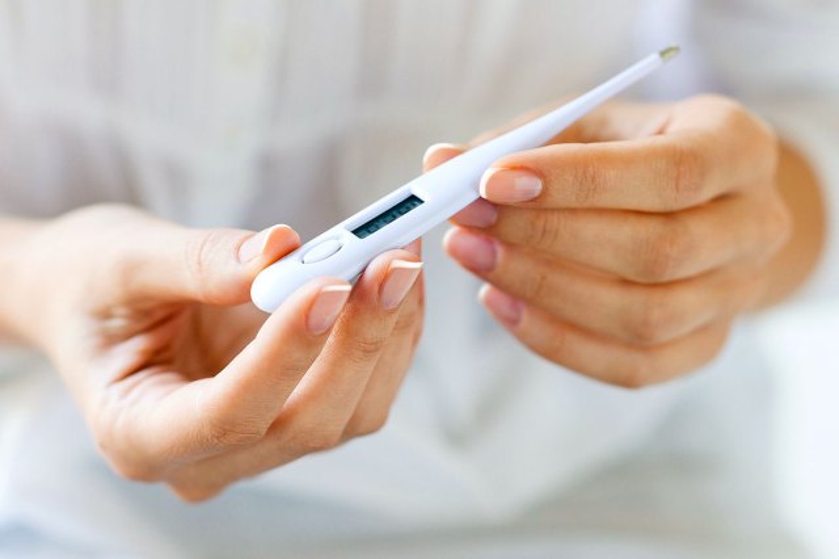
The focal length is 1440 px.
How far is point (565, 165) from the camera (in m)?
0.378
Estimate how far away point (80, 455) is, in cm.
49.5
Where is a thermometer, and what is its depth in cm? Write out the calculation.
Pixel: (424, 200)
Opposite edges: (254, 302), (675, 50)
Span in the image = √((675 − 254)² + (302 − 50)²) = 491 px
Physical span ≈ 12.3 cm
Distance from the camera = focal length × physical span / span in the image = 1440 × 12.3 / 491 = 36.1 cm
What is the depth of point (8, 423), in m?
0.500
